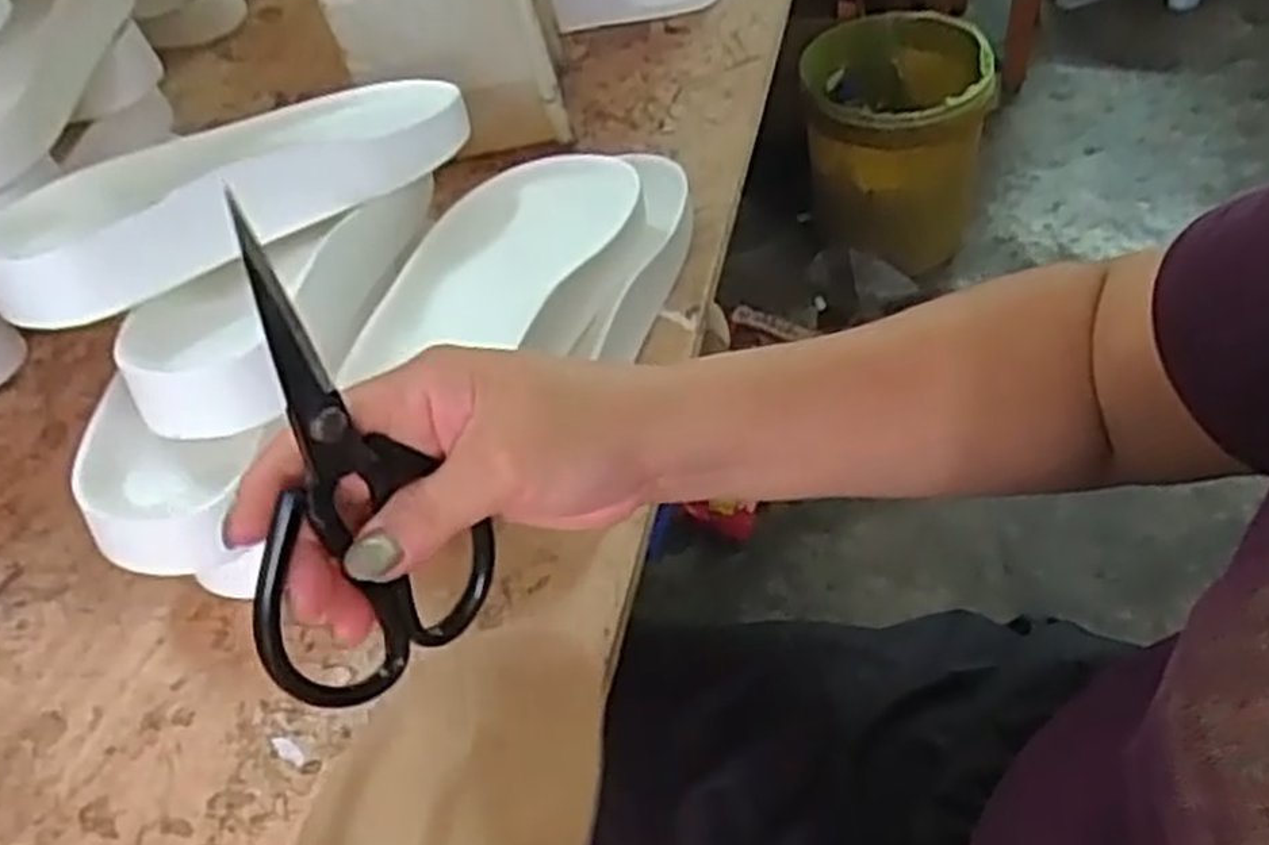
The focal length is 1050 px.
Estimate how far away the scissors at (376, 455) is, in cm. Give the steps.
Edge pixels: (236, 201), (266, 675)
True size across the line of sight ≈ 14.7 cm
Size in the image = √((266 − 236)² + (675 − 201)²) = 475 px
Depth = focal length × true size ÷ size in the image = 1050 × 14.7 ÷ 475 = 32.5 cm
